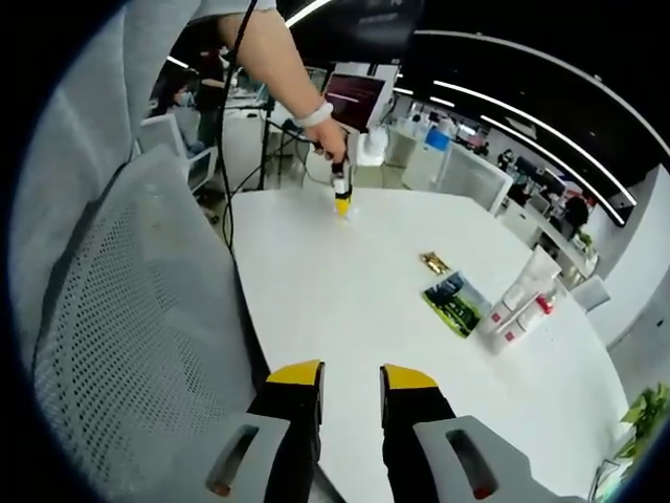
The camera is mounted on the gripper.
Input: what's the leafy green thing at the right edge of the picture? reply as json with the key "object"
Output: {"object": "plant"}
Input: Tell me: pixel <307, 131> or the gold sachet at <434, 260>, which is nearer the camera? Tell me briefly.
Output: Pixel <307, 131> is closer.
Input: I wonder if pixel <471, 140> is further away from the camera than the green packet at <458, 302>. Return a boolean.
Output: true
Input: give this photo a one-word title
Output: workspace
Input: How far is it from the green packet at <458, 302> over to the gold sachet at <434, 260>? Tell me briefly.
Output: Close to 12.2 cm.
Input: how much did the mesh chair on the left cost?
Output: i can't tell the chair's price from a photo.
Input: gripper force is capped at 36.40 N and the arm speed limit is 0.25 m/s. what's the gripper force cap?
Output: 36.40 N
